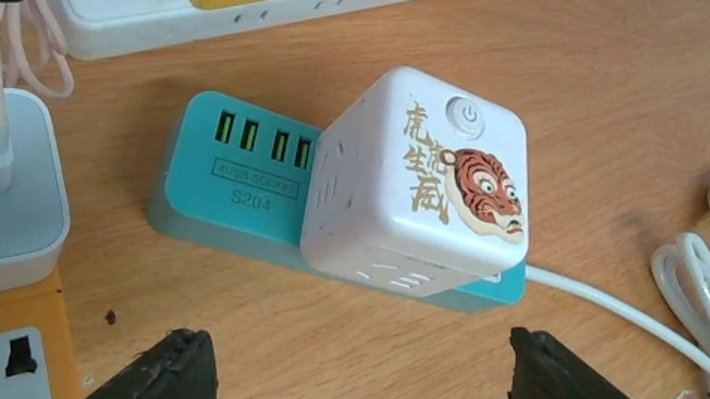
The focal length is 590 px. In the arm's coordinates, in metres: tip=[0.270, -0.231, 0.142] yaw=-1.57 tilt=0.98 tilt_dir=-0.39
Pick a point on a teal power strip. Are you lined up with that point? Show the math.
Teal power strip: pixel (230, 195)
Going straight down, the gripper lands at: (169, 388)
Gap right in the image ≈ 0.005 m
Gap up in the image ≈ 0.063 m
Image right, in the arm's axes = (cos(yaw), sin(yaw)) = (cos(-1.57), sin(-1.57)) = (0.001, -1.000)
Image up, in the arm's axes = (-sin(yaw), cos(yaw)) = (1.000, 0.001)
Move = gap right · image right + gap up · image up = 0.005 · (0.001, -1.000) + 0.063 · (1.000, 0.001) = (0.063, -0.005) m
New position = tip + move = (0.270, -0.231) + (0.063, -0.005) = (0.333, -0.236) m
Distance to move = √(0.063² + (-0.005)²) = 0.063 m
Lined up (within 0.02 m)? 0.063 ≥ 0.02, so no
